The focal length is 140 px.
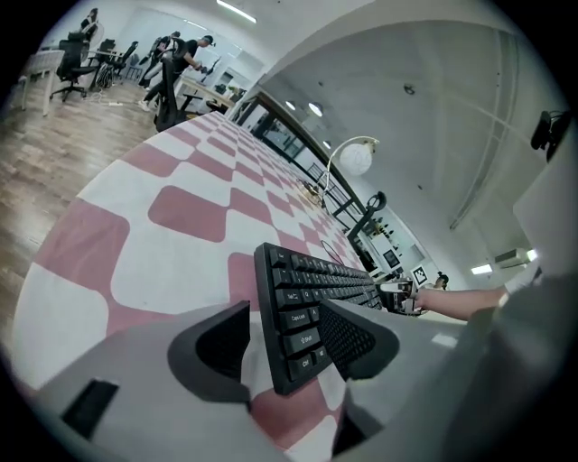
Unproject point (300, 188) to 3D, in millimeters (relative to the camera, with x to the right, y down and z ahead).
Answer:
(53, -195, 607)

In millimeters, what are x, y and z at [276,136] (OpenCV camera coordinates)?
(-532, -4248, 5437)

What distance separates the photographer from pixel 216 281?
0.347 feet

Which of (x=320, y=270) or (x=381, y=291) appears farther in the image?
(x=381, y=291)

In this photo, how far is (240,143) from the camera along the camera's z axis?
436 millimetres

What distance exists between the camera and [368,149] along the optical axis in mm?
468

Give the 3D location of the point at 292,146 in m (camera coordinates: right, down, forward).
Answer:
(0.158, -3.816, 5.611)

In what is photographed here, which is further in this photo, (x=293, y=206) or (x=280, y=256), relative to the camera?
(x=293, y=206)

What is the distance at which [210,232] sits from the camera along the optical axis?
134 millimetres

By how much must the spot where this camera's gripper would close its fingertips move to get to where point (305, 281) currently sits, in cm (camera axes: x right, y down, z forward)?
(1.0, 0.1, 2.8)

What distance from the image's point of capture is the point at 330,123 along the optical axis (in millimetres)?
4815

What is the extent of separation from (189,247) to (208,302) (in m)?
0.051

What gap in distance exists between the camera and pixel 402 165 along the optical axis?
3.603 metres

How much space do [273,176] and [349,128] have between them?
5914 mm

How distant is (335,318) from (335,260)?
0.289 meters

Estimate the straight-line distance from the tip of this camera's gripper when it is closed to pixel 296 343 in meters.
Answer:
0.047

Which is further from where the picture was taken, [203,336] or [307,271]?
[307,271]

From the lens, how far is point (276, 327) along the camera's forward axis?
104 mm

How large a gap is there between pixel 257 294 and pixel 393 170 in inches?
243.38

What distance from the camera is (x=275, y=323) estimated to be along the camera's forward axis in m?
0.105

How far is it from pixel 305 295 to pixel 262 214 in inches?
6.21

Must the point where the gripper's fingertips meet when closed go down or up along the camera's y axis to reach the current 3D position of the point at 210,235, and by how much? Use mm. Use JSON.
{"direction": "up", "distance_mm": 48}

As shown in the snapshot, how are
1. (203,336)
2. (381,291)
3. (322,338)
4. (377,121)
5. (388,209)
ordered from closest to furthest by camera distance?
(203,336), (322,338), (381,291), (377,121), (388,209)

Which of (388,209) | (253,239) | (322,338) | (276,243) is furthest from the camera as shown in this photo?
(388,209)

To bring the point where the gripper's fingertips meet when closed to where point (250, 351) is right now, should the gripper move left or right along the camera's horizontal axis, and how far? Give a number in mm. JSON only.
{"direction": "left", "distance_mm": 38}

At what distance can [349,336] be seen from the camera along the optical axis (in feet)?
0.225

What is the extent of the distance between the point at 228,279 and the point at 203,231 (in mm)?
56
